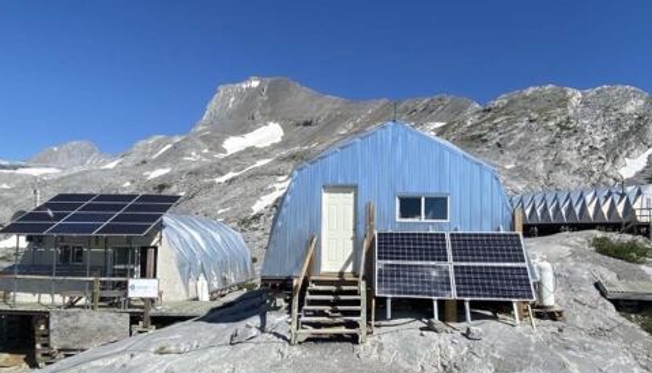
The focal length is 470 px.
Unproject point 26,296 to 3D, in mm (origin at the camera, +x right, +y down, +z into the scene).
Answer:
(-14466, 5427, 23631)

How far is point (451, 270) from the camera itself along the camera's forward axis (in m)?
14.1

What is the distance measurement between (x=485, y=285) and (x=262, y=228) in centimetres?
4739

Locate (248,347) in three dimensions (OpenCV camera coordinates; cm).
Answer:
(-215, 458, 1310)

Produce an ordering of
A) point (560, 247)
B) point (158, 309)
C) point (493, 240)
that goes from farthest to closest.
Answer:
1. point (560, 247)
2. point (158, 309)
3. point (493, 240)

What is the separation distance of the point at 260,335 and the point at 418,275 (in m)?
5.12

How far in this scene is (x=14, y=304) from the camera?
874 inches

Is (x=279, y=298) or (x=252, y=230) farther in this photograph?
(x=252, y=230)

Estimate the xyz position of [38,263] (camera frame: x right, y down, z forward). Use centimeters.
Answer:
(-1476, 409, 2522)

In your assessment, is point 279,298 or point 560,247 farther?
point 560,247

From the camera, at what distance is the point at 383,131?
16.7 m

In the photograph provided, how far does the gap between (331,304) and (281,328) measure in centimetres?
177

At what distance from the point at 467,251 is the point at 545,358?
13.9 ft

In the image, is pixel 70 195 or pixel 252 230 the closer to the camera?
pixel 70 195

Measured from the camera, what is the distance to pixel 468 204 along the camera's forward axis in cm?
1616

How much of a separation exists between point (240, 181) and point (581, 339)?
68.8m

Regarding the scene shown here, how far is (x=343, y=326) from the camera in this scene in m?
13.9

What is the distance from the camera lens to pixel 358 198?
1648 cm

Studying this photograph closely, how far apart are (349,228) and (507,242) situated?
17.5 ft

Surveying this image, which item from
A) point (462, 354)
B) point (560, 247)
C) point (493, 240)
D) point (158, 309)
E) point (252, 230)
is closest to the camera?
point (462, 354)

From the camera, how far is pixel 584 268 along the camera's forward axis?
2027 centimetres

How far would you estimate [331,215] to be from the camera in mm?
16573

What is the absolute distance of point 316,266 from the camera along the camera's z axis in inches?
640
